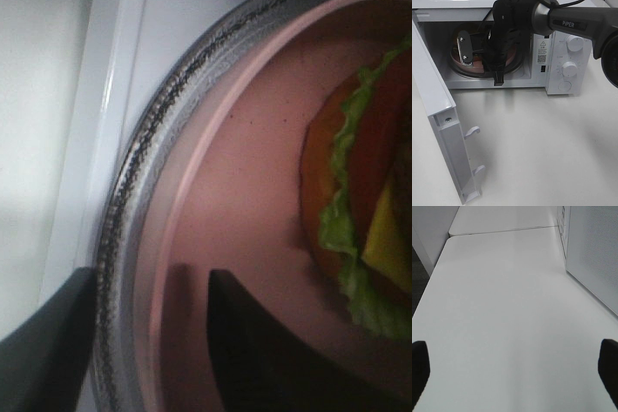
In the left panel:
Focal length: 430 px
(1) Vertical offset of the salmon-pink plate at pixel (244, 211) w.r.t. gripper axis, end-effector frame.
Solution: up by 0.9 centimetres
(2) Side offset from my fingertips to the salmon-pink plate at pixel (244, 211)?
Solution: right by 3.0 centimetres
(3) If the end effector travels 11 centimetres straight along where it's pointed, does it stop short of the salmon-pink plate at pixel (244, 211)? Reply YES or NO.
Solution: NO
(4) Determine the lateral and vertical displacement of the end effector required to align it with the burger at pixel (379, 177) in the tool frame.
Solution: right by 6.6 centimetres and up by 3.1 centimetres
